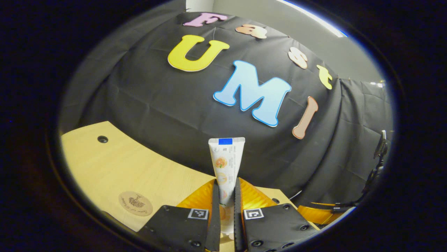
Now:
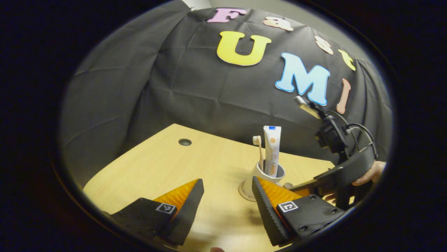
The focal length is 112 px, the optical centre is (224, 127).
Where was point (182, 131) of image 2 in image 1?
[107, 129]
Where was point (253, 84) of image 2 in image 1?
[187, 92]
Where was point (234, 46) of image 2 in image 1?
[188, 50]
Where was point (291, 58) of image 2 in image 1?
[243, 67]
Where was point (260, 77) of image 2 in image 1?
[198, 85]
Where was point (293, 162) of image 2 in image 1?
hidden
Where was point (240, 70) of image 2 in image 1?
[182, 76]
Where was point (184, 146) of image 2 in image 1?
[99, 142]
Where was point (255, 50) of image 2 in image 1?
[205, 56]
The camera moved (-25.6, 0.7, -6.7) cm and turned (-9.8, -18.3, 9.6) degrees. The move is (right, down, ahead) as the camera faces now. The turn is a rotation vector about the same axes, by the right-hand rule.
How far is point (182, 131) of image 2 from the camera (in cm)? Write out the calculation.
Same point in image 1: (107, 129)
Lens distortion: too large to triangulate
Depth by eye ≈ 63.3 cm
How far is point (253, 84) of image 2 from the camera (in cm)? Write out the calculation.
Same point in image 1: (187, 92)
Lens distortion: too large to triangulate
Depth by eye ≈ 67.1 cm
